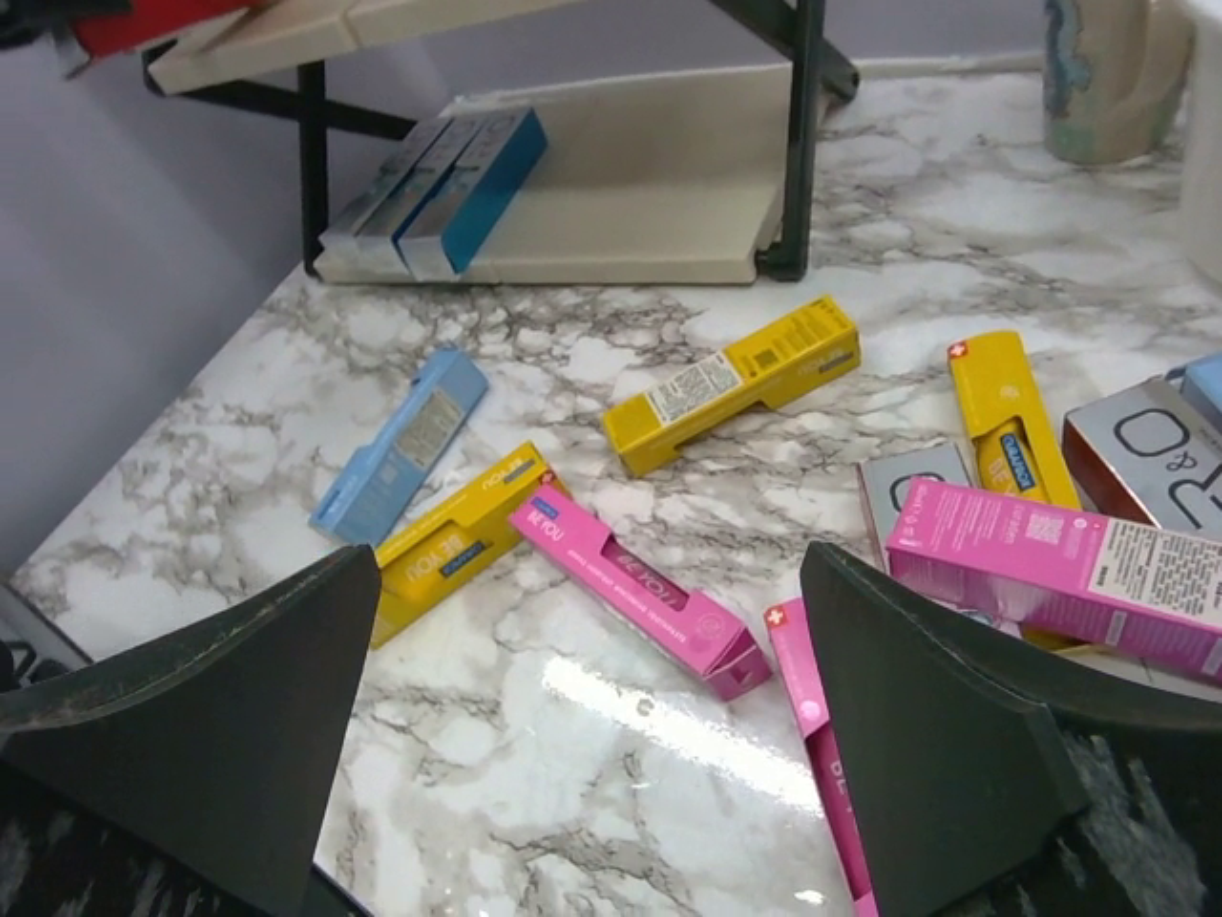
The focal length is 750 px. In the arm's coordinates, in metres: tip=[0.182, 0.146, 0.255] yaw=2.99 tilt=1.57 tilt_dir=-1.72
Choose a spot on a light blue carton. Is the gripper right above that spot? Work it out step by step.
Light blue carton: pixel (358, 511)
Going straight down, the gripper lands at: (803, 842)
Gap right in the image ≈ -0.255 m
Gap up in the image ≈ 0.219 m
Image right, in the arm's axes = (cos(yaw), sin(yaw)) = (cos(2.99), sin(2.99)) = (-0.989, 0.151)
Image up, in the arm's axes = (-sin(yaw), cos(yaw)) = (-0.151, -0.989)
Move = gap right × image right + gap up × image up = -0.255 × (-0.989, 0.151) + 0.219 × (-0.151, -0.989) = (0.219, -0.255) m
Goal = tip + move = (0.182, 0.146) + (0.219, -0.255) = (0.401, -0.109) m
Length of the move = √(0.219² + (-0.255)²) = 0.336 m
Lined up (within 0.02 m)? 0.336 ≥ 0.02, so no
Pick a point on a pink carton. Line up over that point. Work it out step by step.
Pink carton: pixel (684, 621)
Going straight down, the gripper lands at: (803, 842)
Gap right in the image ≈ -0.036 m
Gap up in the image ≈ 0.094 m
Image right, in the arm's axes = (cos(yaw), sin(yaw)) = (cos(2.99), sin(2.99)) = (-0.989, 0.151)
Image up, in the arm's axes = (-sin(yaw), cos(yaw)) = (-0.151, -0.989)
Move = gap right × image right + gap up × image up = -0.036 × (-0.989, 0.151) + 0.094 × (-0.151, -0.989) = (0.021, -0.098) m
Goal = tip + move = (0.182, 0.146) + (0.021, -0.098) = (0.203, 0.048) m
Length of the move = √(0.021² + (-0.098)²) = 0.100 m
Lined up to begin with (within 0.02 m)? 0.100 ≥ 0.02, so no
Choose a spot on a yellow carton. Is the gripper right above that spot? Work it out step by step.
Yellow carton: pixel (808, 348)
Going straight down, the gripper lands at: (803, 842)
Gap right in the image ≈ 0.053 m
Gap up in the image ≈ 0.252 m
Image right, in the arm's axes = (cos(yaw), sin(yaw)) = (cos(2.99), sin(2.99)) = (-0.989, 0.151)
Image up, in the arm's axes = (-sin(yaw), cos(yaw)) = (-0.151, -0.989)
Move = gap right × image right + gap up × image up = 0.053 × (-0.989, 0.151) + 0.252 × (-0.151, -0.989) = (-0.090, -0.241) m
Goal = tip + move = (0.182, 0.146) + (-0.090, -0.241) = (0.092, -0.095) m
Length of the move = √((-0.090)² + (-0.241)²) = 0.257 m
Lined up (within 0.02 m)? 0.257 ≥ 0.02, so no
